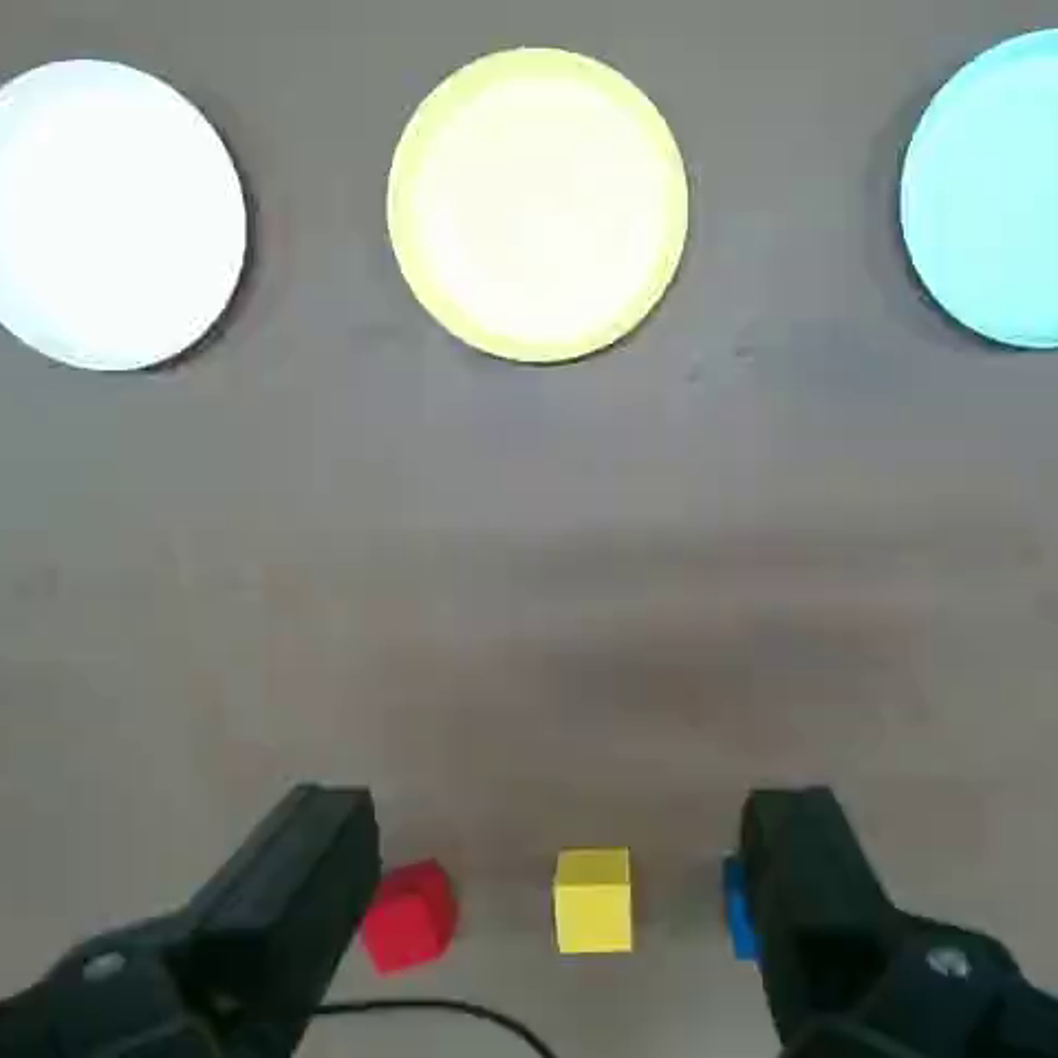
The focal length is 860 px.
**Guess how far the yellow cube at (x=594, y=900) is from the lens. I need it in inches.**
21.9 in.

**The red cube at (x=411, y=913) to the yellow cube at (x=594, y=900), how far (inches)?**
4.7 in.

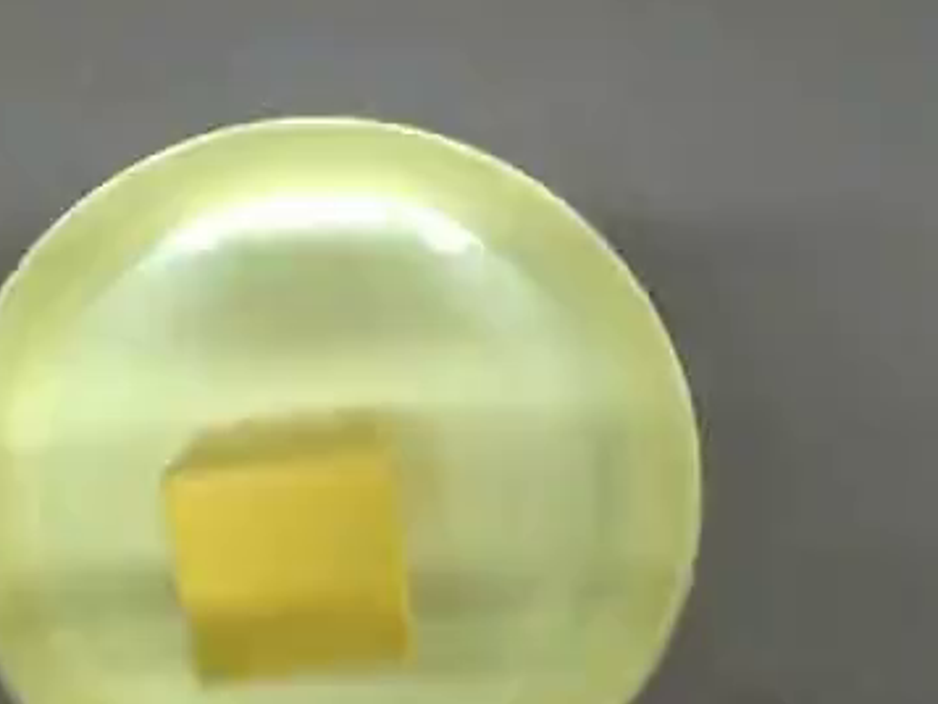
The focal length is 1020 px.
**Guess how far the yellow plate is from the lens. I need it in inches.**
10.1 in.

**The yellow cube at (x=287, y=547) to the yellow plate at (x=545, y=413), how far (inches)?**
3.1 in.

